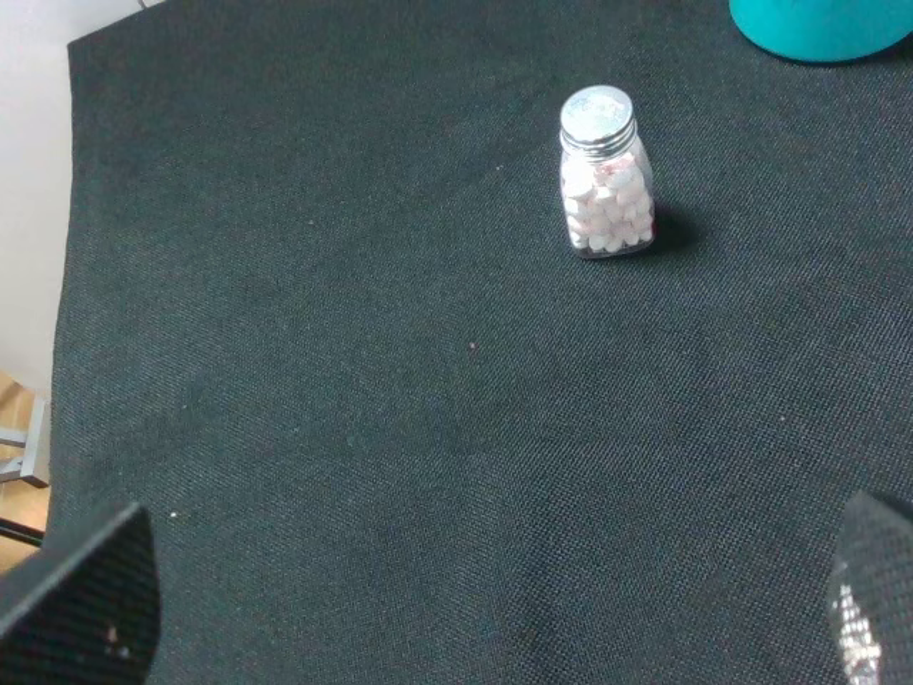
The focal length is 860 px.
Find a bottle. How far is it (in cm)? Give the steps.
Position in the image: (607, 174)
Endpoints: (561, 173), (651, 169)
Size in the image = sqrt((651 - 561)^2 + (173 - 169)^2) = 90 px
Real size ≈ 4.2 cm
Depth = focal length * real size / size in the image = 860 * 4.2 / 90 = 40.1 cm
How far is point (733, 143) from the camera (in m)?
0.461
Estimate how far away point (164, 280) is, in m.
0.506
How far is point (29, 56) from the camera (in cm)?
67.1
